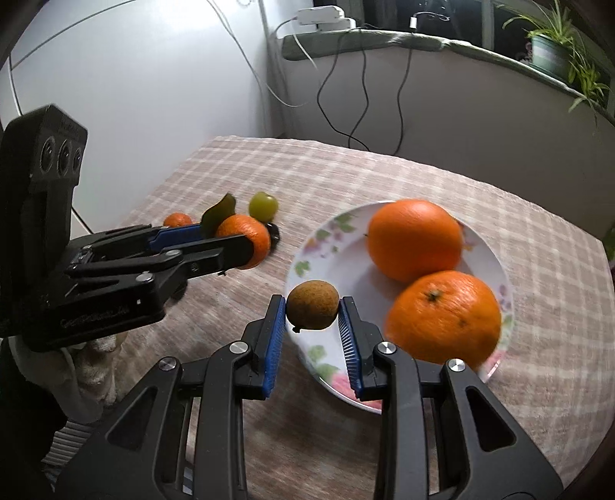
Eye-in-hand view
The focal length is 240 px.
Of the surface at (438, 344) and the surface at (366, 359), the surface at (438, 344) is lower.
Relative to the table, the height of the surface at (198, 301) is 0.0 centimetres.
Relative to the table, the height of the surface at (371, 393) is 9.3 centimetres.
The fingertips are 5.5 centimetres off the table.
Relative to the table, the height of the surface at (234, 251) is 8.2 centimetres.
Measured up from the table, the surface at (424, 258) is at 5.0 centimetres.
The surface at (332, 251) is 2.1 centimetres above the table.
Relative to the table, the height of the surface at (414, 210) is 6.6 centimetres.
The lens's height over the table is 17.6 centimetres.
